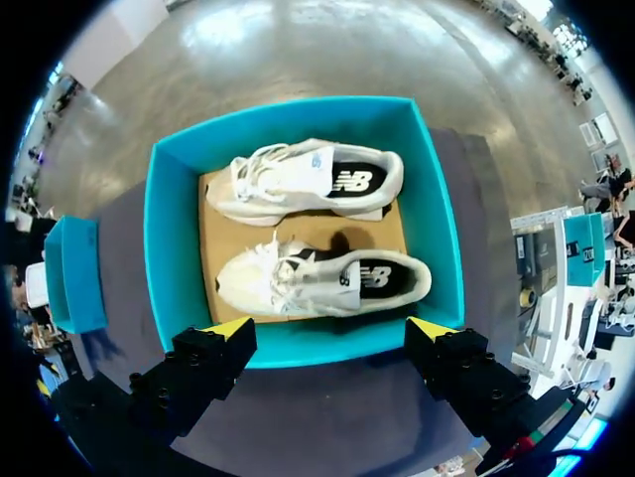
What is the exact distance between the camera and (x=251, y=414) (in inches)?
11.84

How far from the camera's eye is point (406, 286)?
253mm

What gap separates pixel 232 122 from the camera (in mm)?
211

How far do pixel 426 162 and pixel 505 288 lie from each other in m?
0.376

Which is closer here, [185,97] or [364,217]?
[364,217]

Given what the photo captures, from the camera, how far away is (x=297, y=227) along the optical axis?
33.0cm

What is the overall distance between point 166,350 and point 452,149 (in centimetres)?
61.2

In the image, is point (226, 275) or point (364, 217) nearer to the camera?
point (226, 275)

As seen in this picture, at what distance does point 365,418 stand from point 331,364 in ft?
0.543

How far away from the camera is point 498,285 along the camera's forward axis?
353mm

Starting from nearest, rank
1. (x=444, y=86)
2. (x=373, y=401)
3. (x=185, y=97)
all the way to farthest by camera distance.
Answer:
(x=373, y=401), (x=185, y=97), (x=444, y=86)

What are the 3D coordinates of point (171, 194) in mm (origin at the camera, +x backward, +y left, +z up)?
(-237, 238, 74)

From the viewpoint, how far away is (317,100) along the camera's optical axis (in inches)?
8.16

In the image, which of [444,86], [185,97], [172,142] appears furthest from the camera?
[444,86]

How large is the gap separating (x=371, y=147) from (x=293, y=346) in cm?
33.2

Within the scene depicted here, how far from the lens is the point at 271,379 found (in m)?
0.312

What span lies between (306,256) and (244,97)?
1.557m

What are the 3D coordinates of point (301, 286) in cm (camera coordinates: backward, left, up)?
(-22.8, 3.4, -4.7)

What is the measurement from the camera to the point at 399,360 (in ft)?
1.079

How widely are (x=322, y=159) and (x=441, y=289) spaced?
21.6 centimetres

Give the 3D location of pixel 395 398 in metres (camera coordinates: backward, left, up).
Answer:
(-0.322, -0.128, -0.310)

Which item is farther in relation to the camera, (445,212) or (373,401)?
(373,401)

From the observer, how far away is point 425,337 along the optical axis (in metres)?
0.082
